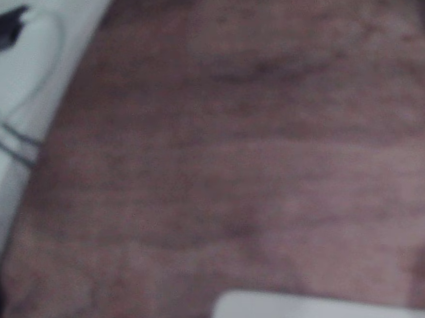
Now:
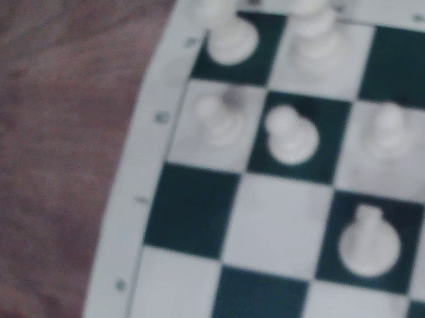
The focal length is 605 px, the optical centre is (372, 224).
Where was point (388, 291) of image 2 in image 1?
out of view
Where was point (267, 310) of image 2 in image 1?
out of view
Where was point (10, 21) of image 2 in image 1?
[39, 299]
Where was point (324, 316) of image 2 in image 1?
out of view
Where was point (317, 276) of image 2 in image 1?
out of view
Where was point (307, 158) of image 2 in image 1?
out of view
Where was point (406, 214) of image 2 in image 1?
out of view
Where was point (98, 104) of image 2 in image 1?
out of view
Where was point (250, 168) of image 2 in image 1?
out of view
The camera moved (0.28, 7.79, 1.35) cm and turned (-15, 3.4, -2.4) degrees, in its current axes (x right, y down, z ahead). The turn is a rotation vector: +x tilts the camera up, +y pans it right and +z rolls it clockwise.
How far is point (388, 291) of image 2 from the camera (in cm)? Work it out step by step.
In image 1: out of view, so can't triangulate
Depth by eye ≈ 22.7 cm
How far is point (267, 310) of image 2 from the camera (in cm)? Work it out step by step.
In image 1: out of view, so can't triangulate
Depth by eye ≈ 22.8 cm
